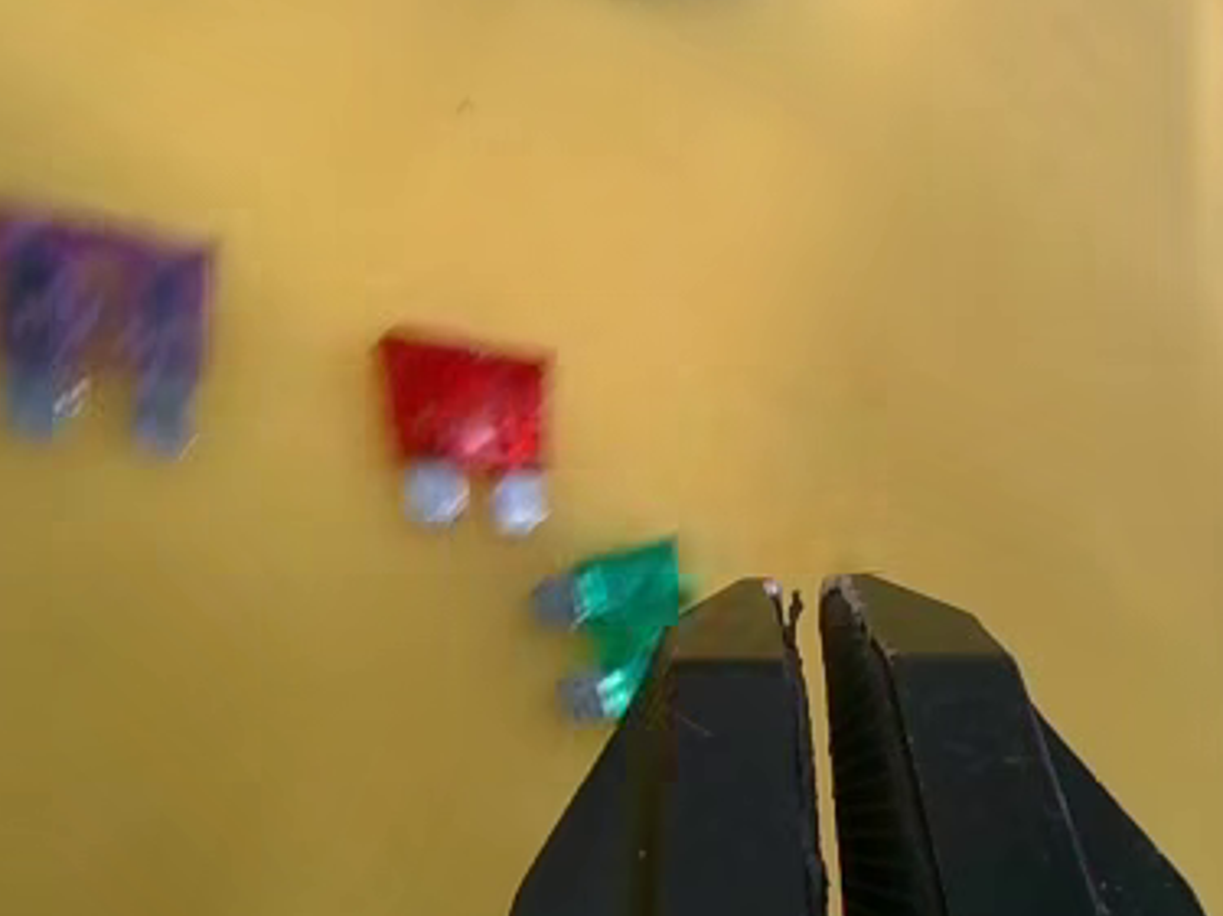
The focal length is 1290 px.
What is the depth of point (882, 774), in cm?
7.2
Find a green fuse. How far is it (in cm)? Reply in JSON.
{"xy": [624, 594], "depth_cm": 14.0}
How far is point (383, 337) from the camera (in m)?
0.131
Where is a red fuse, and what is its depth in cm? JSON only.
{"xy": [464, 405], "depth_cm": 13.4}
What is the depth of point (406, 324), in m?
0.135
